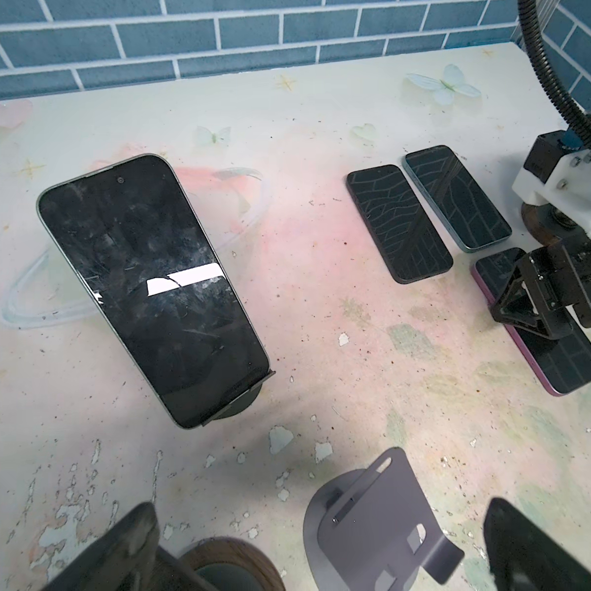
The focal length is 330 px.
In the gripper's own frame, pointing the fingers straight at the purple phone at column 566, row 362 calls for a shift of 0.243 m to the right and 0.087 m down.
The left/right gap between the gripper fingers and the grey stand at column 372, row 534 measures 0.029 m to the right.
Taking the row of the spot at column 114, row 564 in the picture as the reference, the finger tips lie above it.
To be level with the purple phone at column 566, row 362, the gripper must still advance 0.206 m.
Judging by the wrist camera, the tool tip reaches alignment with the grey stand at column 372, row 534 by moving down.
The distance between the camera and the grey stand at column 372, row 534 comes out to 0.169 m.
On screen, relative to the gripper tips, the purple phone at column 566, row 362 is higher.
